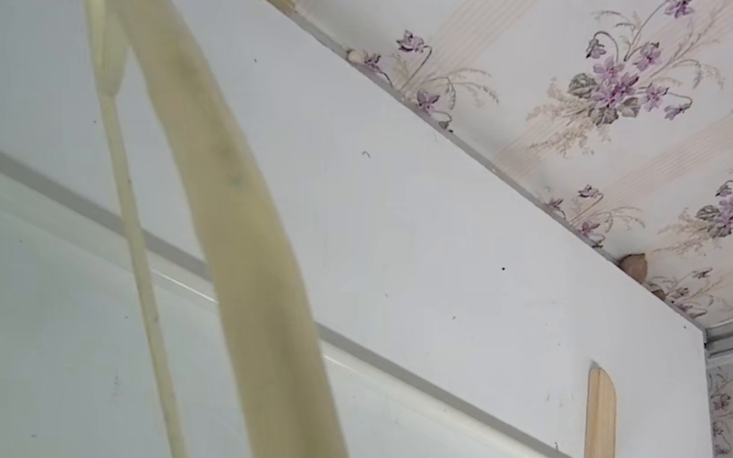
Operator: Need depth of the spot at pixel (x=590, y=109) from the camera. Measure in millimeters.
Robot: approximately 523 mm
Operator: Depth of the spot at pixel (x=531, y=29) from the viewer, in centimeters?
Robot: approximately 47.9 cm
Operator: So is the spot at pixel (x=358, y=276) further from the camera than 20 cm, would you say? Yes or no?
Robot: yes
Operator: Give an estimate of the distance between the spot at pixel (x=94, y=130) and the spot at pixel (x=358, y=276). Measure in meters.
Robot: approximately 0.165 m
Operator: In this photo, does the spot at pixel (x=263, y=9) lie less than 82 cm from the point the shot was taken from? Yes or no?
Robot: yes
